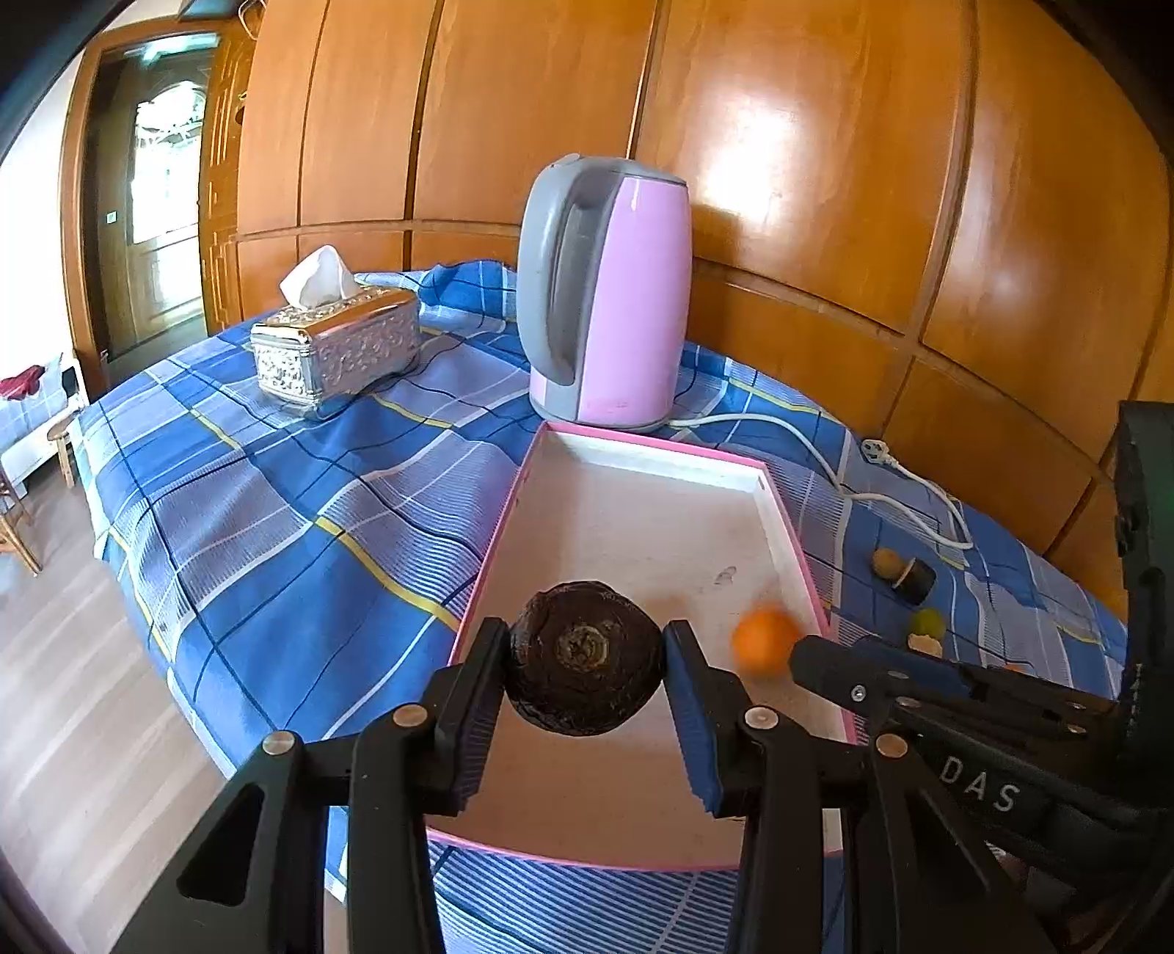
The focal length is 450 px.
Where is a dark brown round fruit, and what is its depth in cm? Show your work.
Position in the image: (585, 660)
Endpoints: (518, 620), (644, 704)
Apparent size = √((644 − 518)² + (704 − 620)²) = 151 px
Actual size ≈ 3.7 cm
Distance = focal length × actual size ÷ apparent size = 450 × 3.7 ÷ 151 = 11.0 cm
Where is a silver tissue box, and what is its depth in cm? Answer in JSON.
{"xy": [315, 356], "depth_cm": 34.3}
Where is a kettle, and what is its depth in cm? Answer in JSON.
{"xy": [605, 249], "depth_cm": 29.9}
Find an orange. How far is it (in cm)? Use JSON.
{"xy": [764, 637], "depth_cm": 20.7}
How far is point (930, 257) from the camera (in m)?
0.34
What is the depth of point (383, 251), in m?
0.65
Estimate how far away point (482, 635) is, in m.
0.11
